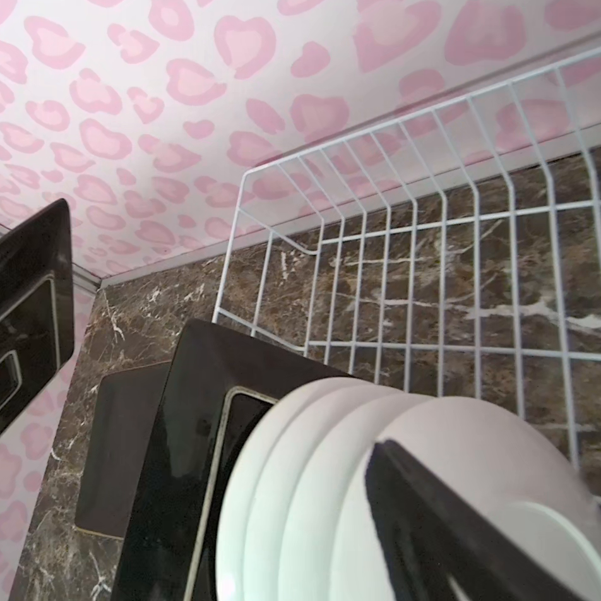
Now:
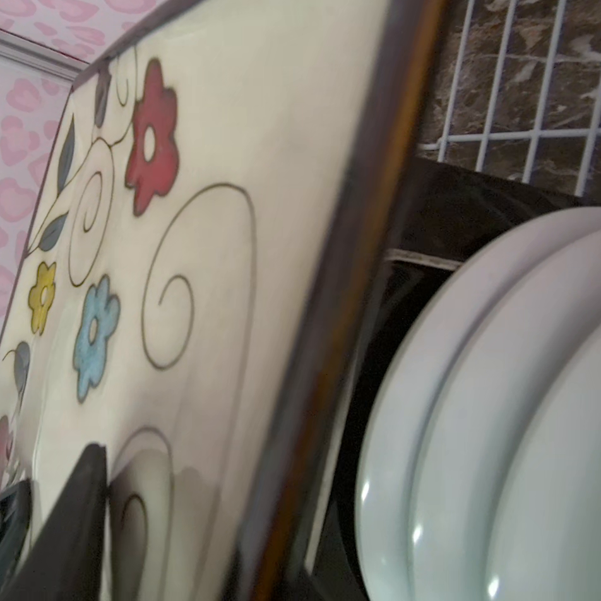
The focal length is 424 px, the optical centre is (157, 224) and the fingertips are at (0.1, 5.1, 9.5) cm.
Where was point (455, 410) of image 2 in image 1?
[266, 483]
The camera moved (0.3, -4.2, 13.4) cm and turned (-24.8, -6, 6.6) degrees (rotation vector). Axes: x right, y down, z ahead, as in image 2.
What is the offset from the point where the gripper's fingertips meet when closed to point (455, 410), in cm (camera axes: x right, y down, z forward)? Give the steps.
In image 1: (266, 483)
Lens distortion: small, but non-square pixels can throw off triangulation
Estimated depth ≈ 14.0 cm
Right of the camera ≈ 9.9 cm
Down from the camera ≈ 5.7 cm
From the fingertips = (right, down, depth) - fingertips = (9.9, 5.7, 14.0) - (0.1, 5.1, 9.5) = (9.8, 0.6, 4.5) cm
If I closed now, would that point be between the fingertips? no
